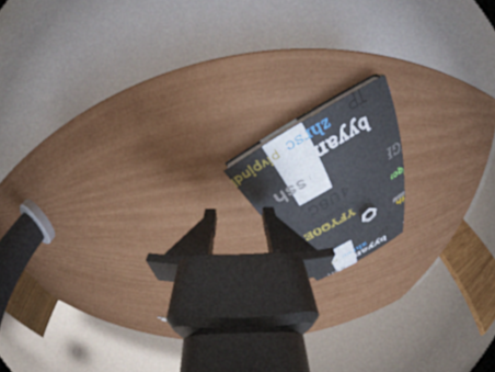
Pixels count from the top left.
TCP correction for the nut - 11.8 centimetres right, then 0.9 centimetres down
end effector approach distance the book - 1.2 centimetres
the nut distance from lens - 14.4 centimetres
the book in-plane end effector correction - 7.2 centimetres right, then 2.7 centimetres up
the spot at pixel [59, 241] distance along gripper axis - 3.4 centimetres
Gripper-view vertical move to the spot at pixel [238, 63] - up
fingertip aim correction toward the spot at pixel [94, 190] - 15.4 centimetres left, then 0.2 centimetres up
